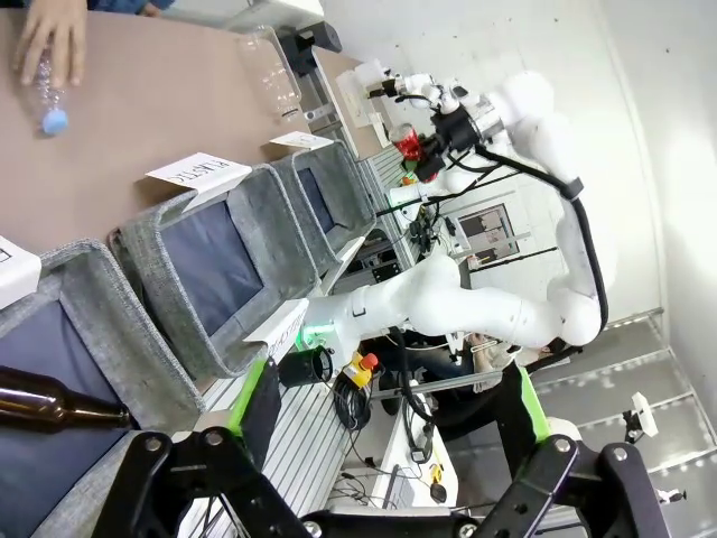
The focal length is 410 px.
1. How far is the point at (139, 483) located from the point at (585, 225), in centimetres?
~73.9cm
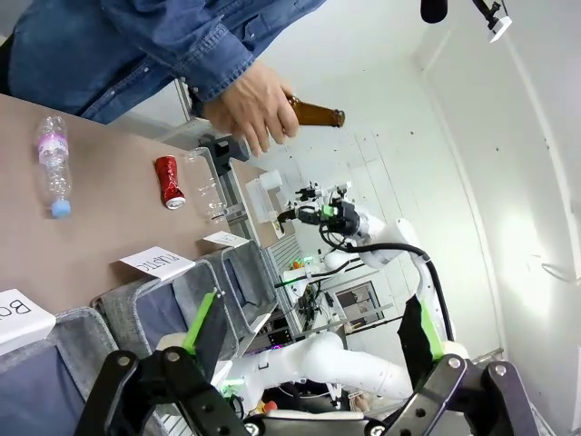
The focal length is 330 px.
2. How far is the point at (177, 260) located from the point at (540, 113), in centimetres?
~251.1cm
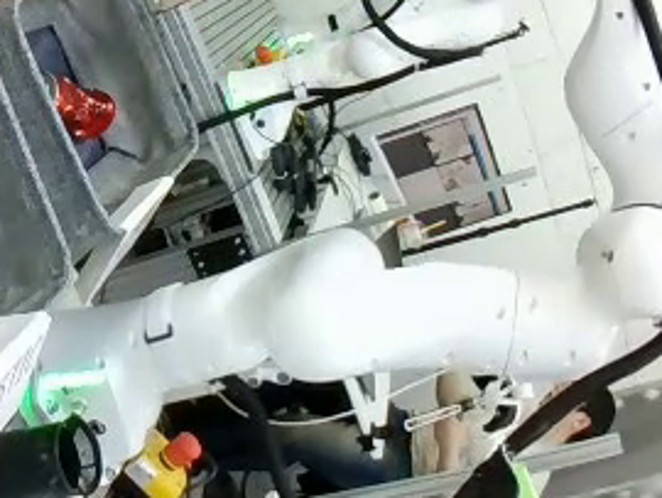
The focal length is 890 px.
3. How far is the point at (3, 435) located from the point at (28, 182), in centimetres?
~35.8cm
